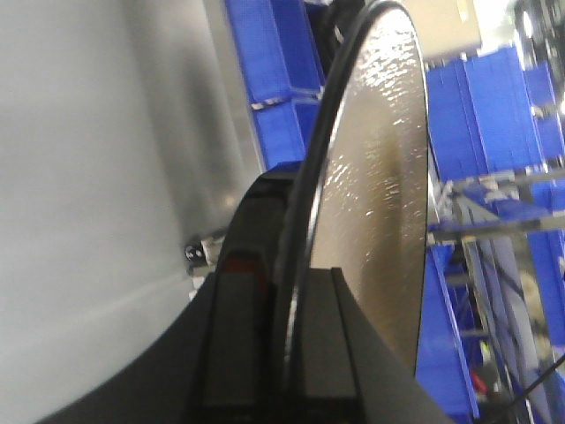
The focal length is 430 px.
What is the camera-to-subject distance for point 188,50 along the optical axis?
5.932 ft

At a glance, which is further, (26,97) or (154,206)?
(154,206)

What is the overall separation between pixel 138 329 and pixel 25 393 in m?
0.354

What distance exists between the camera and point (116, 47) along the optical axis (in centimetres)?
147.6

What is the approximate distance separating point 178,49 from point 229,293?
1815mm

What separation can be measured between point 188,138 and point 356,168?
1.610 meters

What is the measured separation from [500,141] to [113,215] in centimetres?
139.3

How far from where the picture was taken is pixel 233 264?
110mm

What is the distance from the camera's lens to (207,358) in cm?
8.1

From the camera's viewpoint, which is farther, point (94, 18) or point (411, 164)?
point (94, 18)

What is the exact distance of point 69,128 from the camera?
1196mm

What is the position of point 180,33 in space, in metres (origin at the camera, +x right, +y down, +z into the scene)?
(-0.364, -0.645, 1.769)

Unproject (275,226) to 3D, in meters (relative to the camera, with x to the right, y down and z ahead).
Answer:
(0.001, 0.010, 0.125)

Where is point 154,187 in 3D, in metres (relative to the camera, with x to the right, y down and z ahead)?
(-0.418, -0.018, 1.562)

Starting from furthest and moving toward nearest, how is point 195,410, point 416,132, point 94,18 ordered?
point 94,18 → point 416,132 → point 195,410

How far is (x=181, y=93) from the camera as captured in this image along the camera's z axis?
1758mm

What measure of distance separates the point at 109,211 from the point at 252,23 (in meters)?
0.693

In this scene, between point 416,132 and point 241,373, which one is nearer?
point 241,373

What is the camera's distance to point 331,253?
196 millimetres

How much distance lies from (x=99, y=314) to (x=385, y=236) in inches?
44.14

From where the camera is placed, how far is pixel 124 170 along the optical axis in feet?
4.647

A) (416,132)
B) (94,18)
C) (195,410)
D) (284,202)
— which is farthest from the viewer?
(94,18)

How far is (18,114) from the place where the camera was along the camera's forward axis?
1.075 m
